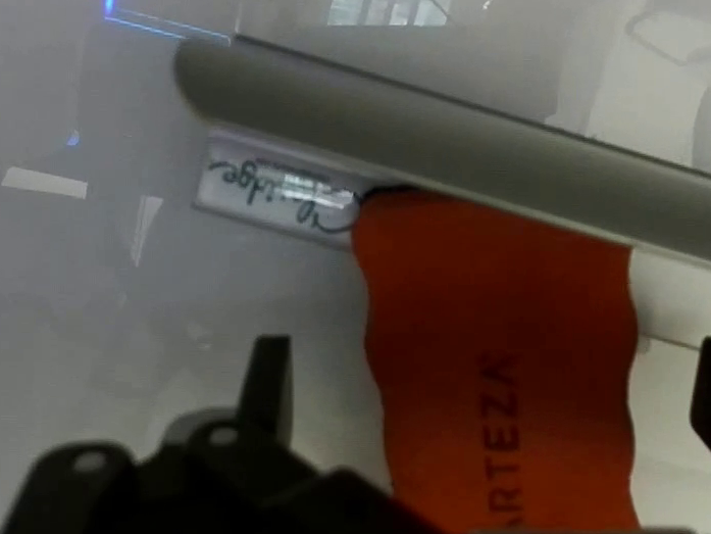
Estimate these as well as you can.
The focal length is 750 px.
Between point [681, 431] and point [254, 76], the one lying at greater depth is point [681, 431].
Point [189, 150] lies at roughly 174 mm from the camera.
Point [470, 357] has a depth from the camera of 152 mm.
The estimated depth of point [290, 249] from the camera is 180 mm.
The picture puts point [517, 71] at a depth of 168 mm.
